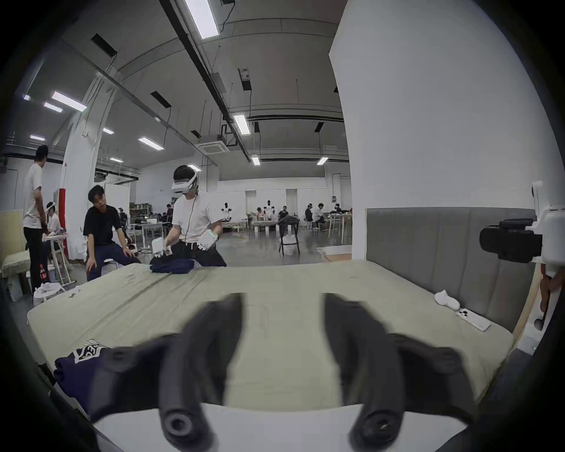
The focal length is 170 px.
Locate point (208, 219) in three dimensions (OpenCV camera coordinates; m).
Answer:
(-0.647, -0.059, 1.377)

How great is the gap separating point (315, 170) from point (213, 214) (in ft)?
24.989

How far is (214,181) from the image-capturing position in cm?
758.4

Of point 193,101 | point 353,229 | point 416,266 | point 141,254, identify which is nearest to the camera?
point 416,266

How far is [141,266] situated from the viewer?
0.987 m

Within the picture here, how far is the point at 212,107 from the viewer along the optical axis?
5047 mm

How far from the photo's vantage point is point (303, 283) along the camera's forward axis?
81.4 cm

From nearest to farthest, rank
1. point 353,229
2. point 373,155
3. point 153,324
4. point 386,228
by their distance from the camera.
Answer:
point 153,324
point 386,228
point 373,155
point 353,229

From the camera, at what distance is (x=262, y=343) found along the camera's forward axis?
1.298 ft

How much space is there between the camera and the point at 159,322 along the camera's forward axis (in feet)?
1.373

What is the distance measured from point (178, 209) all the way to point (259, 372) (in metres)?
1.456

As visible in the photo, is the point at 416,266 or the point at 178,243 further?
the point at 178,243

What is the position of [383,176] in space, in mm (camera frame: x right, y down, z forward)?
(735, -368, 1050)

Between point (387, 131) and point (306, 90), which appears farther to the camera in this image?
point (306, 90)

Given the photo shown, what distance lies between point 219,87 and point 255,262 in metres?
5.622

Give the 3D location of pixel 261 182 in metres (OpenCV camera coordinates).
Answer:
(-0.990, -2.040, 7.587)

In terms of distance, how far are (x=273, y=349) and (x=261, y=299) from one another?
0.293m

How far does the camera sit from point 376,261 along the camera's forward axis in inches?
39.90

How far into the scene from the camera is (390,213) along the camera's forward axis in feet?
2.847

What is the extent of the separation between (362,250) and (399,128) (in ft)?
3.526

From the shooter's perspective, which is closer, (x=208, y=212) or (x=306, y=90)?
(x=208, y=212)

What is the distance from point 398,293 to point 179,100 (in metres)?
7.361

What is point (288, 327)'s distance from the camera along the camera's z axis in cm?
46.9
